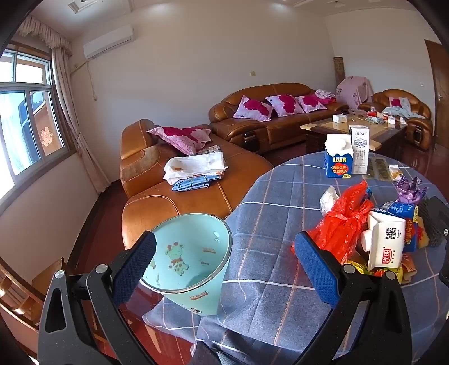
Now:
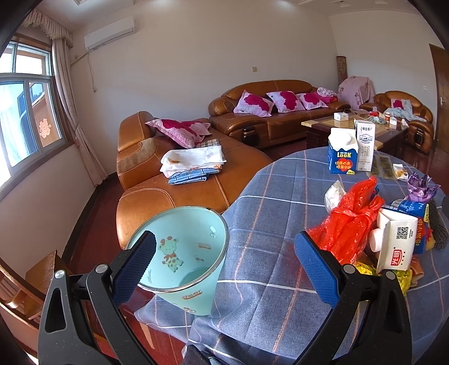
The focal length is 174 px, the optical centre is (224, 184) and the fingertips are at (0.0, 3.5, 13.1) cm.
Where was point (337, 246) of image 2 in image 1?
[329, 246]
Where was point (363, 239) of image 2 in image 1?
[353, 240]
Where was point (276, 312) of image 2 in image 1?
[275, 307]
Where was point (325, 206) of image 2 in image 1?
[320, 210]
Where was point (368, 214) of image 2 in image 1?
[357, 217]
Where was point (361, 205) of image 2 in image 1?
[352, 209]
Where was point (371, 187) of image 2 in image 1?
[362, 191]
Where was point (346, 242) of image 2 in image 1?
[337, 243]
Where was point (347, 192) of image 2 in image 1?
[340, 197]
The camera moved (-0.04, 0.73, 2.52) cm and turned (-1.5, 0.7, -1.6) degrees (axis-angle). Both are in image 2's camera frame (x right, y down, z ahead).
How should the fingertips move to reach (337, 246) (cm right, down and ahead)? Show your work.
Same point in image 1: (329, 246)
Lens distortion: too large to triangulate
Estimated depth ≈ 14.8 cm
Right of the camera ≈ 12.0 cm
Down from the camera ≈ 6.6 cm
From the fingertips = (right, down, depth) − fingertips = (12.0, 6.6, 14.8) − (0.0, 3.5, 13.1) = (12.0, 3.1, 1.7) cm
Between the fingers? no
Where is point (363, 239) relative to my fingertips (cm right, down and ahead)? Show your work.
Same point in image 1: (353, 240)
Lens distortion: too large to triangulate
Estimated depth ≈ 14.0 cm
Right of the camera ≈ 15.4 cm
Down from the camera ≈ 6.1 cm
From the fingertips = (right, down, depth) − fingertips = (15.4, 6.1, 14.0) − (0.0, 3.5, 13.1) = (15.4, 2.6, 0.9) cm
Between the fingers? no
